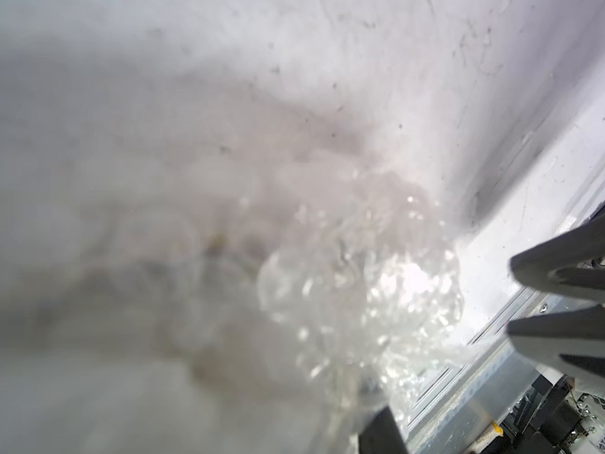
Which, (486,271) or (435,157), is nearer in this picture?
(435,157)

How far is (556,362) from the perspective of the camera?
104 millimetres

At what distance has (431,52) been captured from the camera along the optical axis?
0.058m

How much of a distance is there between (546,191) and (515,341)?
7.4 cm

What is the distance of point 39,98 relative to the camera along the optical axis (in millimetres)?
44

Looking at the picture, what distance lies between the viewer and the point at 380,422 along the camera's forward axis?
0.230ft

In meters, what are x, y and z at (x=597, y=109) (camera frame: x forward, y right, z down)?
(0.113, 0.131, -0.049)

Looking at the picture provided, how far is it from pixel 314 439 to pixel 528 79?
10.6cm

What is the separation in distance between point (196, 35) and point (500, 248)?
15.6cm

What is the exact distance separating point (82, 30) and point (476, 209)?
12.0 cm

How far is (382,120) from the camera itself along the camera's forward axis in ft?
0.206

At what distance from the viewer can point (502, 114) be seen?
81 millimetres

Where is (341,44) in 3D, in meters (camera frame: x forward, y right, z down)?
(0.050, 0.007, -0.029)

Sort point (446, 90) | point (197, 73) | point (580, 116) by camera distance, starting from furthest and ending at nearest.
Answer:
point (580, 116)
point (446, 90)
point (197, 73)

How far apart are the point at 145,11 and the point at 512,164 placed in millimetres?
118

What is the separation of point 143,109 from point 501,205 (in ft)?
0.424

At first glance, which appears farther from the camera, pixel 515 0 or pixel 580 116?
pixel 580 116

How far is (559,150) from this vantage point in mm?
117

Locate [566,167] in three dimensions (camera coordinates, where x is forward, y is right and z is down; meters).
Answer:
(0.132, 0.134, -0.028)

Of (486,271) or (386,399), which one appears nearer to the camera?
(386,399)

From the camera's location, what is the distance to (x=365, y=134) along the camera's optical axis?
63 mm

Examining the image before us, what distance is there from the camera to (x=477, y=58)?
0.212 ft

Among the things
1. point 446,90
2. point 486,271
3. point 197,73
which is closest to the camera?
point 197,73
